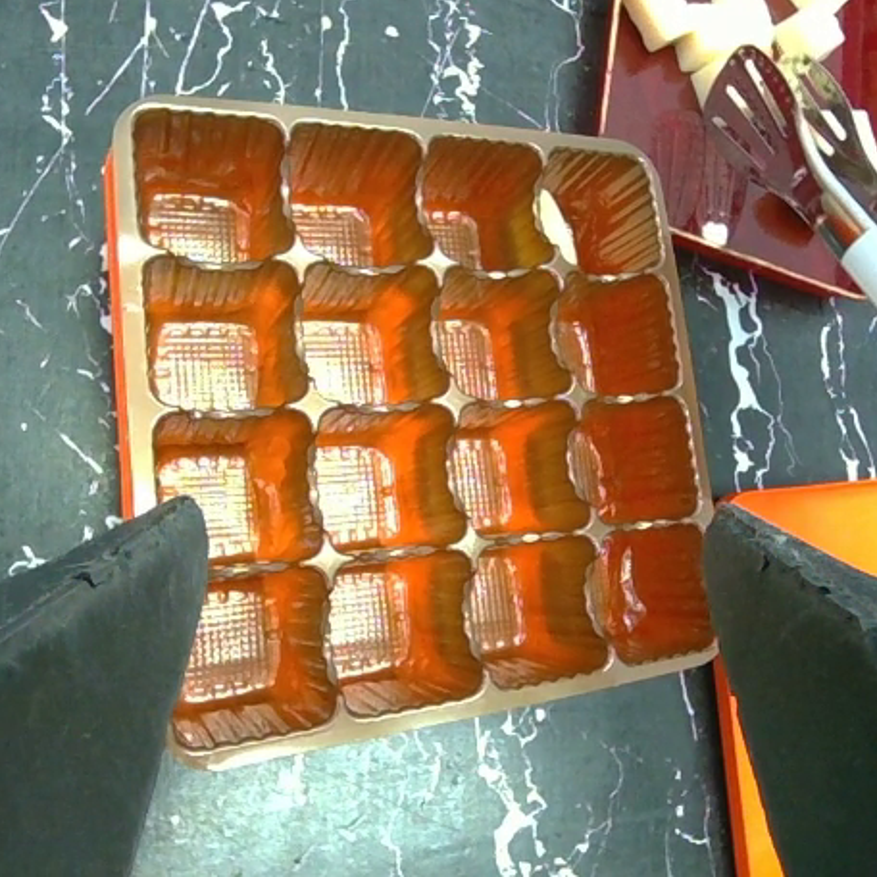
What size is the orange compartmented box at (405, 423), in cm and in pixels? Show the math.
Real size ≈ 17.8 cm
Endpoints: (362, 114), (448, 720)
Size in the image = √((448 − 362)² + (720 − 114)²) = 612 px
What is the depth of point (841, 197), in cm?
31.2
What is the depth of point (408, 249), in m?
0.275
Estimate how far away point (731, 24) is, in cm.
38.6
